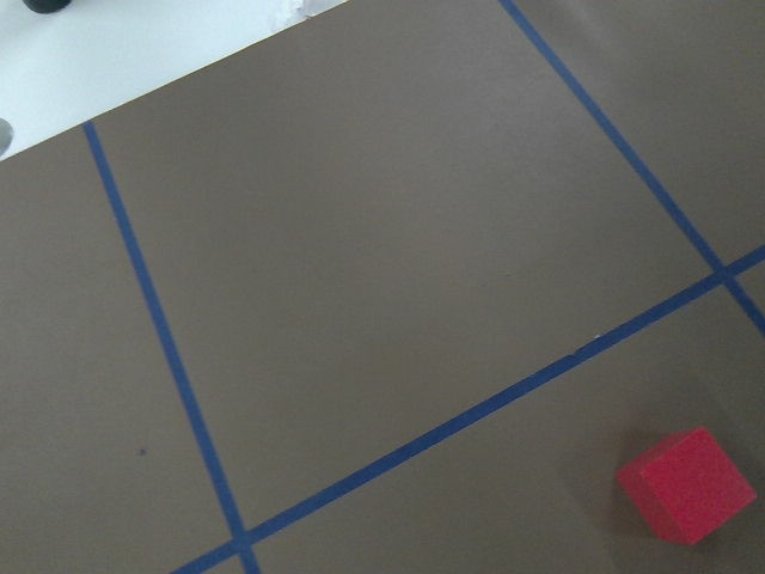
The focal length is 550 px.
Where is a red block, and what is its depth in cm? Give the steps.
Pixel: (684, 484)
Endpoints: (644, 515), (727, 457)
Span in pixels = √((727 − 644)² + (515 − 457)²) = 101 px
Physical span ≈ 6.6 cm
Distance from the camera = focal length × physical span / span in pixels = 550 × 6.6 / 101 = 35.9 cm
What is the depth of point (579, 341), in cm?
42.0
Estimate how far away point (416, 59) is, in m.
0.515
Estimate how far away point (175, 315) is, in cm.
44.8
